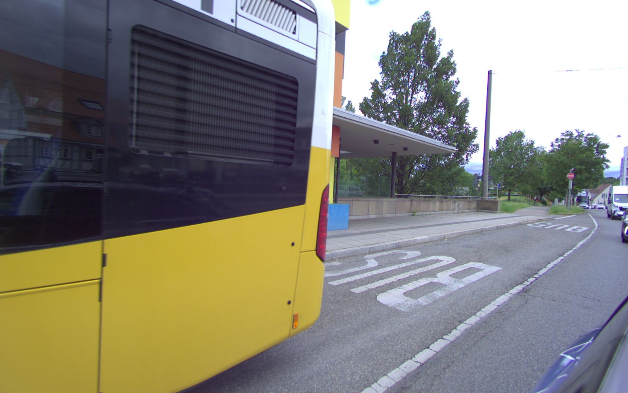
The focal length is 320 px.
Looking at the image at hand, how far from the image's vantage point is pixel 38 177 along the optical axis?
1514 millimetres

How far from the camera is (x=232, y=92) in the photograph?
6.94 feet

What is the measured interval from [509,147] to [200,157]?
68472 mm

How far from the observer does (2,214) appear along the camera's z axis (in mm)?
1255

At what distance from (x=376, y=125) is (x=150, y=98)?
9635mm

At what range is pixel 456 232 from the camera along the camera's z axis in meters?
11.0

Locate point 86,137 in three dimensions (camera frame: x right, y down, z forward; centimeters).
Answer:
(-102, -24, 148)

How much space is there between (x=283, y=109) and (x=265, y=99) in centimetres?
24

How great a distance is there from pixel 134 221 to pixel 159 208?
0.13 meters

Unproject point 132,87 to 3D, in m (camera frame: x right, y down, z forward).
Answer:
(-0.89, -0.51, 1.63)

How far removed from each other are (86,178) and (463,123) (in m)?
25.4

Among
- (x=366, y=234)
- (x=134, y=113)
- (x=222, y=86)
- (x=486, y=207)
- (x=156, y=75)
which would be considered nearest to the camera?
(x=134, y=113)

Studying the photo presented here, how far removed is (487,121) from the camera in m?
25.9

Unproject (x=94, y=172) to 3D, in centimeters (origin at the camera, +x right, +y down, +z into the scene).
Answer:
(-103, -9, 156)

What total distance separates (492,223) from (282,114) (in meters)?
14.3

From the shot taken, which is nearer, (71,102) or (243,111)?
(71,102)

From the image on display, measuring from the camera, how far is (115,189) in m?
1.61

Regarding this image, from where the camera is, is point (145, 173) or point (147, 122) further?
point (147, 122)

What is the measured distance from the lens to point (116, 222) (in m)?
1.58

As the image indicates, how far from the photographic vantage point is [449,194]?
81.4ft

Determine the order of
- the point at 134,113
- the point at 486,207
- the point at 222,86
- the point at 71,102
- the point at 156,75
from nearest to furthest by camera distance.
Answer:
the point at 71,102
the point at 134,113
the point at 156,75
the point at 222,86
the point at 486,207

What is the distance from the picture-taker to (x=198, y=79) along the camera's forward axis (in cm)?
193

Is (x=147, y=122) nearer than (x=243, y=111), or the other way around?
(x=147, y=122)
